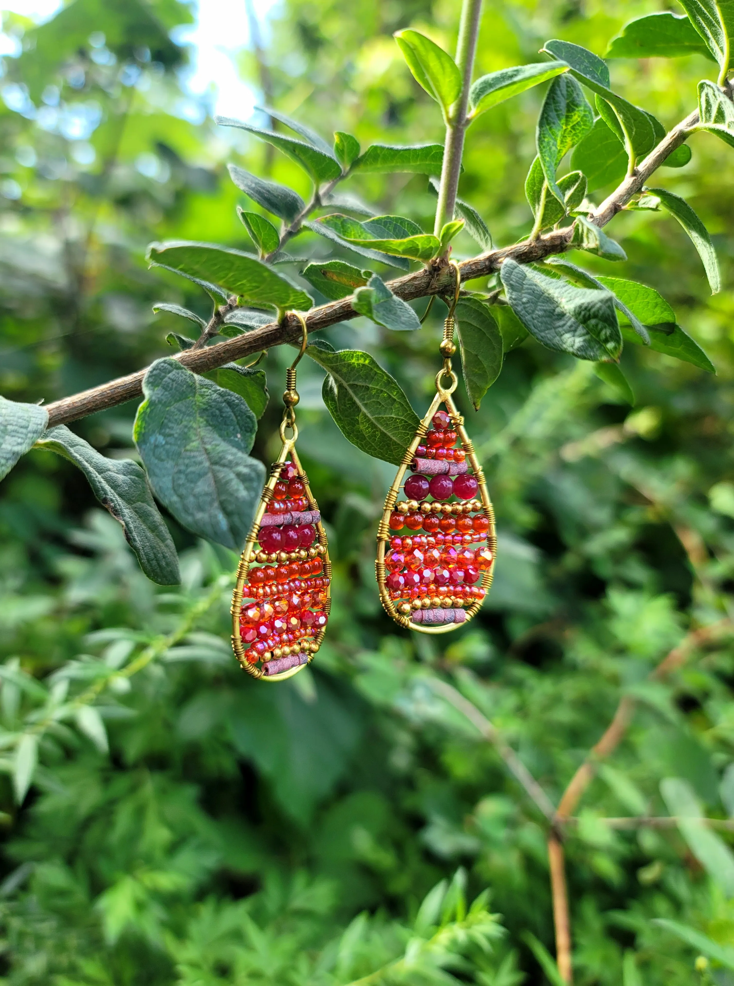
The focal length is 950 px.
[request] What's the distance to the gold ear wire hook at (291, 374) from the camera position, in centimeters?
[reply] approximately 17.1 cm
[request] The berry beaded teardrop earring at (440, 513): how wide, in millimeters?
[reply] approximately 20 mm
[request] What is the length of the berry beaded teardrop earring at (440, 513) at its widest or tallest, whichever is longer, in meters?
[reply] approximately 0.067 m
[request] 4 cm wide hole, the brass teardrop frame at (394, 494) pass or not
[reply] yep
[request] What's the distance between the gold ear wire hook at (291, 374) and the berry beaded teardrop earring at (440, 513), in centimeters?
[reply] approximately 3.7 cm
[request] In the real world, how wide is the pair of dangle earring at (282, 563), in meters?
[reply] approximately 0.016 m
